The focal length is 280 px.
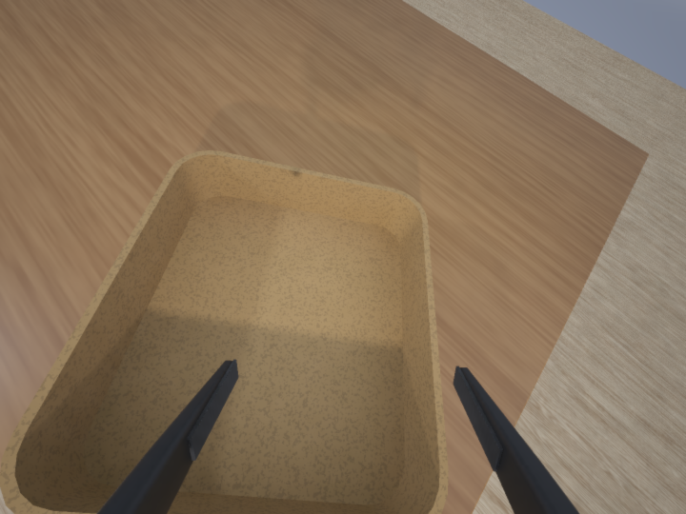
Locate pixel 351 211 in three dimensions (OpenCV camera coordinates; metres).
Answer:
(0.009, -0.048, 0.295)

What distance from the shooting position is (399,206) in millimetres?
277

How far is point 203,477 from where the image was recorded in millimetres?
179

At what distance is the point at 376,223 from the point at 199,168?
18.0 centimetres

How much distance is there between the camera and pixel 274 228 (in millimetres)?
282

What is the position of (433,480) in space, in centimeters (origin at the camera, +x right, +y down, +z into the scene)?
(5.3, 13.1, 16.4)

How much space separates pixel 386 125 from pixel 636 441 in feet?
4.200

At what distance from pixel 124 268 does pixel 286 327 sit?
12.1 cm

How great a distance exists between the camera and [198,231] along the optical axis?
265 millimetres

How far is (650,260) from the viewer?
4.461 feet

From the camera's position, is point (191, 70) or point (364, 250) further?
point (191, 70)

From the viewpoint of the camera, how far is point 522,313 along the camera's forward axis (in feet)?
0.962

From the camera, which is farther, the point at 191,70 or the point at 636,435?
the point at 636,435

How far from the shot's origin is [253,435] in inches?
7.68

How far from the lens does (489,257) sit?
0.323m

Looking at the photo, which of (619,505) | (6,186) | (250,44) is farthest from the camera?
(619,505)

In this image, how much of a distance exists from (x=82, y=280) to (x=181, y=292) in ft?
0.253
